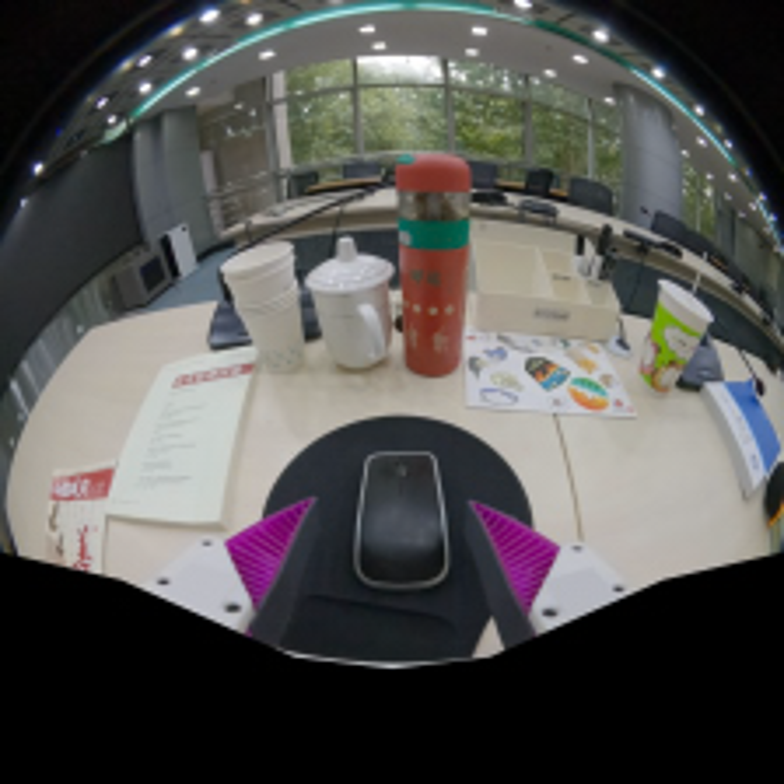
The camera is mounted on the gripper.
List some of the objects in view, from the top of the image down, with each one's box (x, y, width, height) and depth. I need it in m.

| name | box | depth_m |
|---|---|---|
| red thermos bottle | [396, 154, 76, 224] | 0.204 |
| beige desk organizer | [472, 238, 148, 102] | 0.398 |
| white lidded mug | [304, 238, 92, 130] | 0.265 |
| white paper cup | [220, 242, 74, 62] | 0.260 |
| black mouse pad | [206, 290, 116, 60] | 0.402 |
| white paper cup | [234, 298, 70, 76] | 0.315 |
| sticker sheet | [462, 329, 175, 87] | 0.335 |
| white paper booklet | [108, 346, 148, 179] | 0.252 |
| black mouse pad | [262, 416, 270, 246] | 0.156 |
| black computer mouse | [354, 452, 94, 140] | 0.183 |

